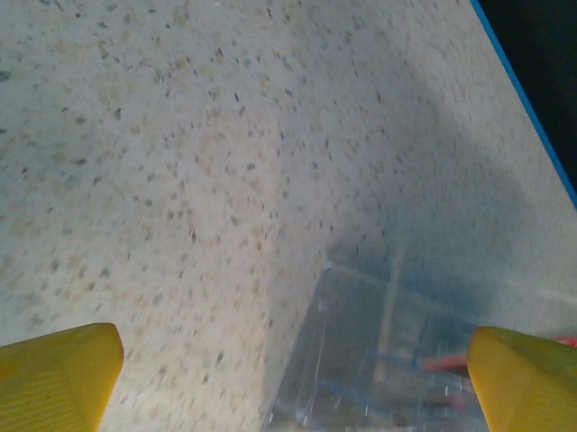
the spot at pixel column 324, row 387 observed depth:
21 centimeters
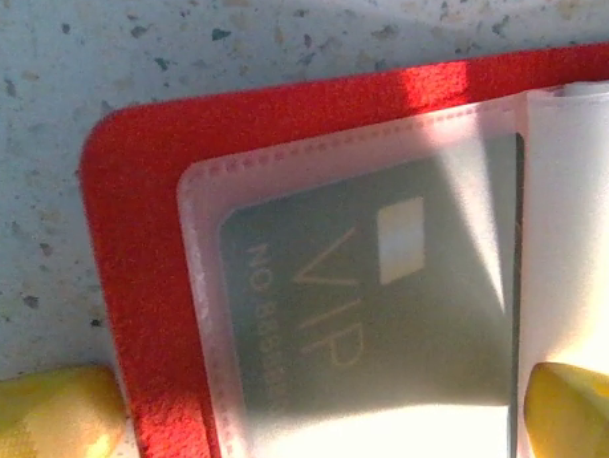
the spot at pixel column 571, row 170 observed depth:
8 centimeters
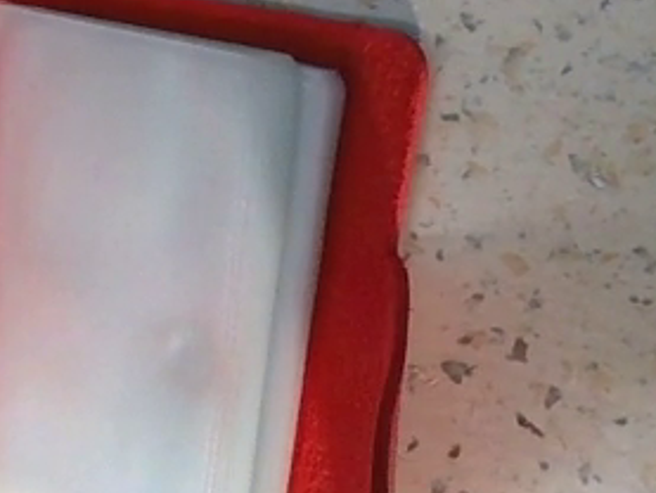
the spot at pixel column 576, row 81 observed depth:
11 centimeters
